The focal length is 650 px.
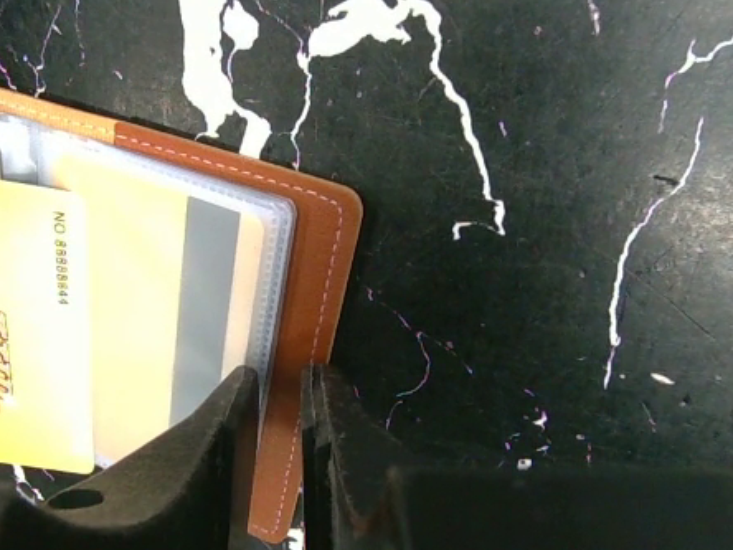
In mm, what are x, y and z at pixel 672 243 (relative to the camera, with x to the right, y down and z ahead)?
(55, -6, 121)

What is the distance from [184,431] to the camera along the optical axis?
9.9 centimetres

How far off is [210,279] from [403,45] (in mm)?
64

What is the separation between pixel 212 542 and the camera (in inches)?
3.27

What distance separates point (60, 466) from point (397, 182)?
0.126 m

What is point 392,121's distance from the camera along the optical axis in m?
0.125

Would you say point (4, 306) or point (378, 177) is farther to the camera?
point (4, 306)

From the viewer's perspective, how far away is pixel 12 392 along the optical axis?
165 millimetres

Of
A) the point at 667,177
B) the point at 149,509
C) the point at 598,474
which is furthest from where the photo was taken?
the point at 667,177

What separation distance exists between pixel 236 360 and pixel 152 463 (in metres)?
0.064

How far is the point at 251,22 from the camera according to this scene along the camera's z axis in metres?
0.125

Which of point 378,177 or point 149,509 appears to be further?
point 378,177

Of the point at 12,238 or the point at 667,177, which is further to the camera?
the point at 12,238

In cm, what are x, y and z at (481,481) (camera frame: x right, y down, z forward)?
(0.6, 1.1, 3.4)

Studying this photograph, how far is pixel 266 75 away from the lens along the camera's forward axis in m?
0.128

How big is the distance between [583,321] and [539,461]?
36 millimetres

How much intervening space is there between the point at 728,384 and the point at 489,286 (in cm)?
4.9

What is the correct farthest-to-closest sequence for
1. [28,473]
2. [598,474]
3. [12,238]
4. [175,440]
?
[28,473] → [12,238] → [175,440] → [598,474]

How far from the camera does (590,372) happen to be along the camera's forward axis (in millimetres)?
135

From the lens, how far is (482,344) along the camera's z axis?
139mm

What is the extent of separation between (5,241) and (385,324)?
0.091 meters

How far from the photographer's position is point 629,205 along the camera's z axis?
120 mm

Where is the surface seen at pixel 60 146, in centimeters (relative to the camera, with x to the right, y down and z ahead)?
(-6.8, -2.9, 14.1)
